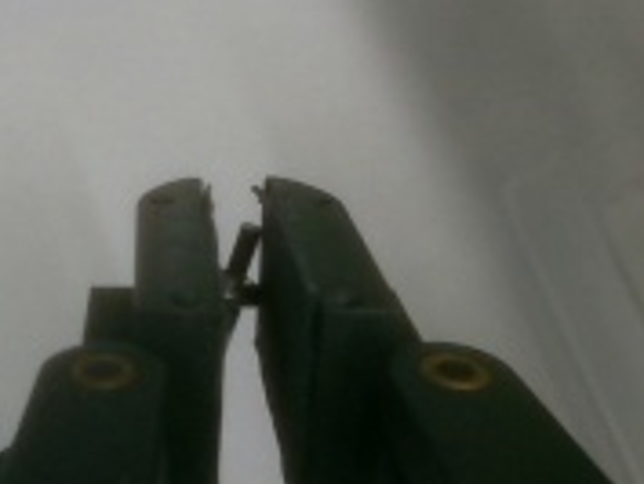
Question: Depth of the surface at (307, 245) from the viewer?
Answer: The surface at (307, 245) sits about 88 mm away.

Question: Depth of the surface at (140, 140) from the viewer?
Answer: The surface at (140, 140) sits about 162 mm away.

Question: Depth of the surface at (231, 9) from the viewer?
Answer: The surface at (231, 9) sits about 171 mm away.

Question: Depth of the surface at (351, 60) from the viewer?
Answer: The surface at (351, 60) sits about 176 mm away.

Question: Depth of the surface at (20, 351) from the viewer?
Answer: The surface at (20, 351) sits about 151 mm away.

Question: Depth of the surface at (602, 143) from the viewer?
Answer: The surface at (602, 143) sits about 188 mm away.

